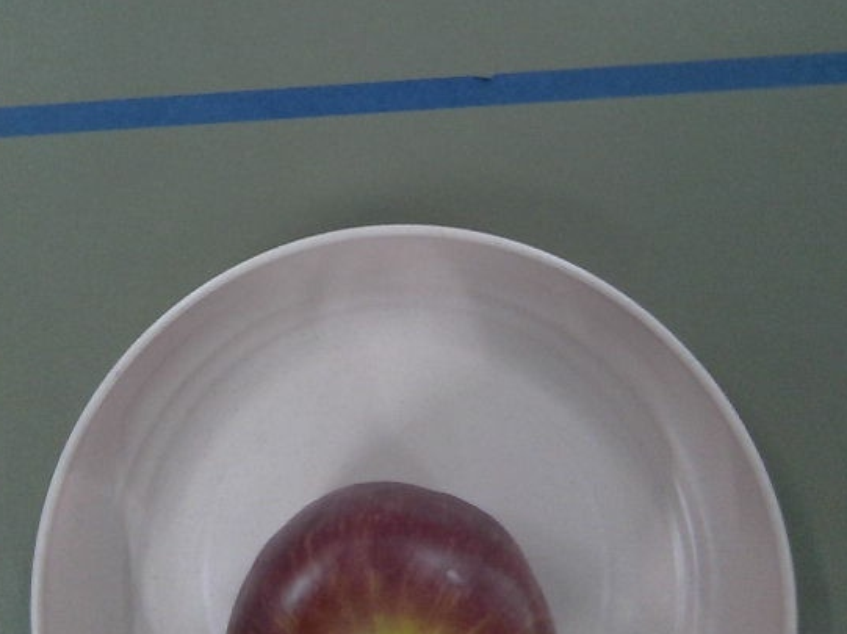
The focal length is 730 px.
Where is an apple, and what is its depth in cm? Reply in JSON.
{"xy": [387, 569], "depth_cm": 15.6}
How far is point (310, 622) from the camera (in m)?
0.155
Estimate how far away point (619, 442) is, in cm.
20.6
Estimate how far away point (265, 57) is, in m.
0.232
